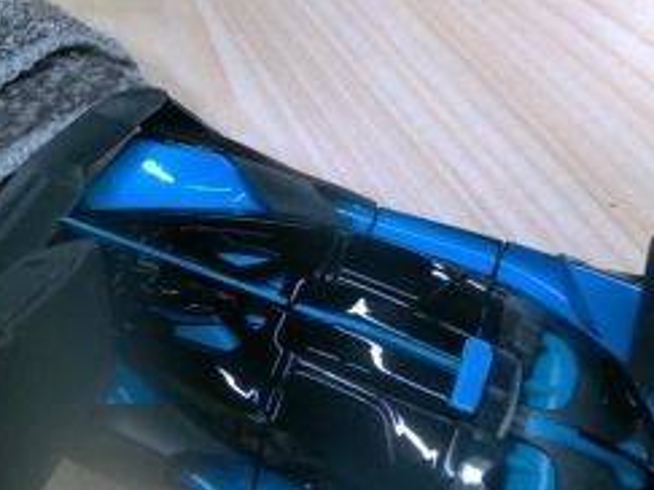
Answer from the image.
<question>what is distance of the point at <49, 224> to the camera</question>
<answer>9.6 cm.</answer>
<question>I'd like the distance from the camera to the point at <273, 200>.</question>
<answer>10.8 cm.</answer>
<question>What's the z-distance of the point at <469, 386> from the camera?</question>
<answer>8.5 cm.</answer>
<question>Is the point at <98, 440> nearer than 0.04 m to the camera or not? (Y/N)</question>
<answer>N.</answer>
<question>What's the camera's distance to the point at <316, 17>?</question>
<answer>17.6 cm.</answer>
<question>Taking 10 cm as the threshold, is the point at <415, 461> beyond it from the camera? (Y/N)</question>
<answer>N.</answer>
